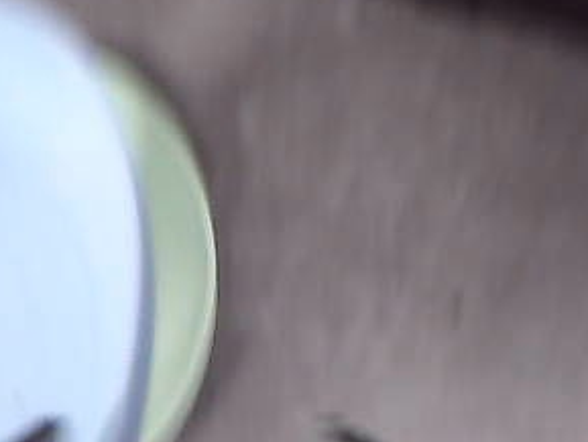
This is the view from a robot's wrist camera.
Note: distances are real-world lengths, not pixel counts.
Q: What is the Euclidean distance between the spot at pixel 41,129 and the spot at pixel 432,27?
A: My estimate is 20.0cm.
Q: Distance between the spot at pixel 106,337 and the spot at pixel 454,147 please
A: They're about 21.0cm apart.
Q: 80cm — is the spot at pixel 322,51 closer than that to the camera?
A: yes
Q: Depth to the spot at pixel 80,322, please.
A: It's roughly 20.7cm from the lens.
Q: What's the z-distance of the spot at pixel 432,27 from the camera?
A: Maybe 37.3cm.
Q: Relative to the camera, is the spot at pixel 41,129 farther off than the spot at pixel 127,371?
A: yes
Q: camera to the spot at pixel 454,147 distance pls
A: The spot at pixel 454,147 sits about 36.4cm away.
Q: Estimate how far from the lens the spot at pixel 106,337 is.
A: It's about 18.8cm away.
